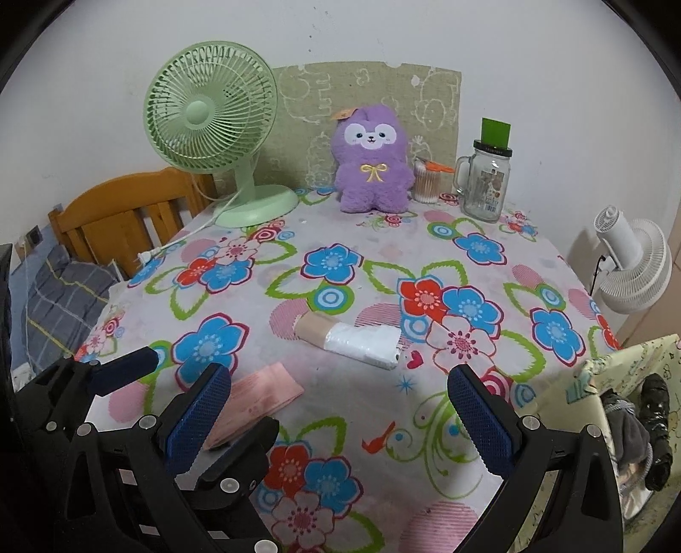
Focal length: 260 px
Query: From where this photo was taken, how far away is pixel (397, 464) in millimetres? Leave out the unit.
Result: 149
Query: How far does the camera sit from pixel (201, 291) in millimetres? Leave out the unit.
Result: 298
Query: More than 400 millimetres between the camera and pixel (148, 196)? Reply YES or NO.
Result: YES
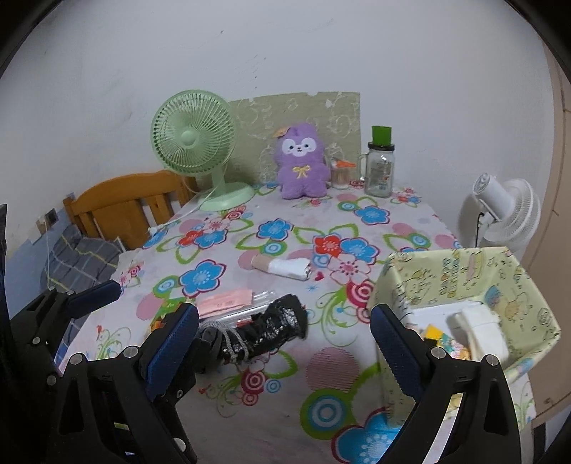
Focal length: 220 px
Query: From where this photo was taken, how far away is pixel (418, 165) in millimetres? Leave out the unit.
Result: 596
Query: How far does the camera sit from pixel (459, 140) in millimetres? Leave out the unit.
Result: 508
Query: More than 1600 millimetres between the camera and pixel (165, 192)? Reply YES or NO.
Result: NO
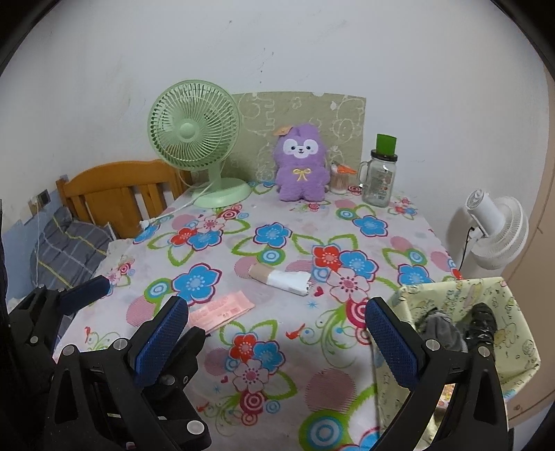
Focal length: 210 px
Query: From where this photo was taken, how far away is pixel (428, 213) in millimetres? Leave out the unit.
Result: 648
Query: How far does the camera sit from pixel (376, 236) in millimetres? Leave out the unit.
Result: 414
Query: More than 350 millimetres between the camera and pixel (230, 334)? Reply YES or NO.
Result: NO
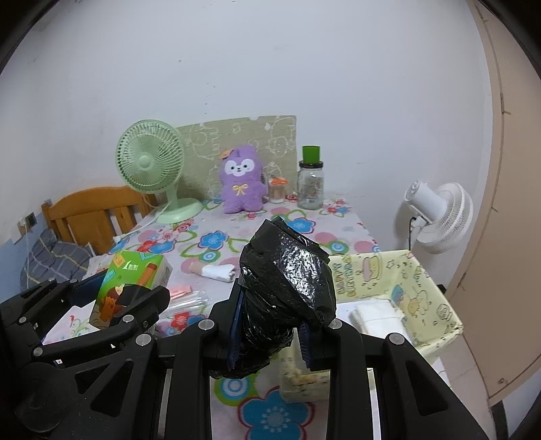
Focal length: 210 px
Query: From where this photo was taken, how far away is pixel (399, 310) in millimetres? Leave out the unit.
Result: 241
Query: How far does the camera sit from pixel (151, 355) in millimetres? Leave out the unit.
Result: 57
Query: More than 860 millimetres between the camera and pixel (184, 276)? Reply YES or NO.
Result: NO
